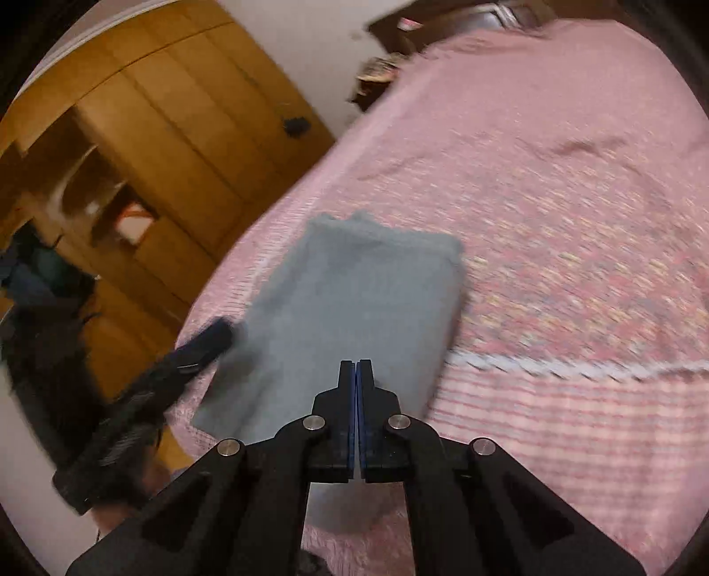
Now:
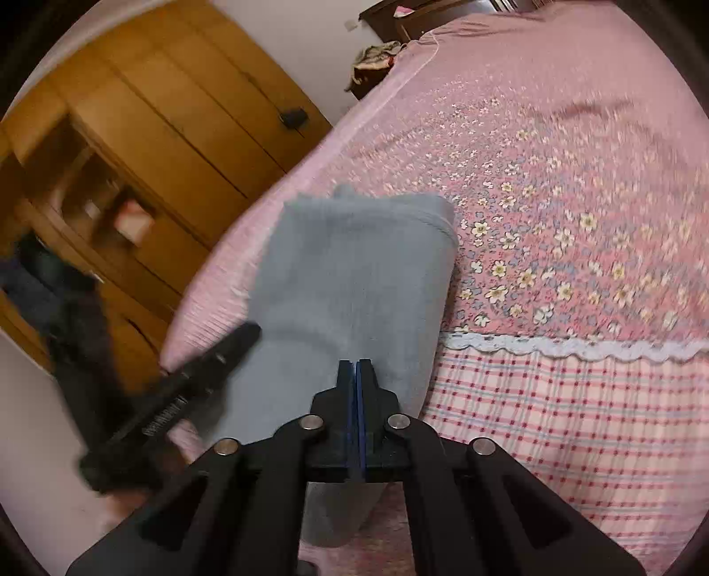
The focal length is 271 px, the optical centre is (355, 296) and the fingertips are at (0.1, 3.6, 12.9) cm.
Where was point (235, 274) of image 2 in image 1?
[245, 286]
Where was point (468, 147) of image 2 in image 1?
[470, 180]
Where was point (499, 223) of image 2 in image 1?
[495, 258]
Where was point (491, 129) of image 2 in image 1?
[492, 162]
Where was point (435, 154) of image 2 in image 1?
[439, 184]
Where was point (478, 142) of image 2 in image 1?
[479, 175]
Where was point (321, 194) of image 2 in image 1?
[330, 213]
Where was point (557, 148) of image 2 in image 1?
[550, 187]
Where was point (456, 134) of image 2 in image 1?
[459, 165]
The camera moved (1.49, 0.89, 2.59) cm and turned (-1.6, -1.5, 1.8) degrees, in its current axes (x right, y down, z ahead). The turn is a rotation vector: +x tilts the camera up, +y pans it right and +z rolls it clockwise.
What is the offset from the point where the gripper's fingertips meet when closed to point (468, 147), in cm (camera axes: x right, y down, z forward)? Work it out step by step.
Same point in image 1: (470, 180)
Lens distortion: too large to triangulate
Depth by eye ≈ 20.0 cm
Right of the camera ≈ 10.1 cm
Down from the camera ≈ -13.3 cm
Offset = (right, down, depth) − fingertips = (10.1, -13.3, 20.0) − (0.1, 3.6, 12.9) = (10.0, -16.9, 7.1) cm
Between the fingers? no
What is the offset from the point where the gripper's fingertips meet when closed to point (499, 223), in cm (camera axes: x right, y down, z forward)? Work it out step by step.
Same point in image 1: (495, 258)
Lens distortion: too large to triangulate
Depth by eye ≈ 13.8 cm
Right of the camera ≈ 8.4 cm
Down from the camera ≈ -4.3 cm
Offset = (right, down, depth) − fingertips = (8.4, -4.3, 13.8) − (0.1, 3.6, 12.9) = (8.3, -7.9, 0.9) cm
Between the fingers? no
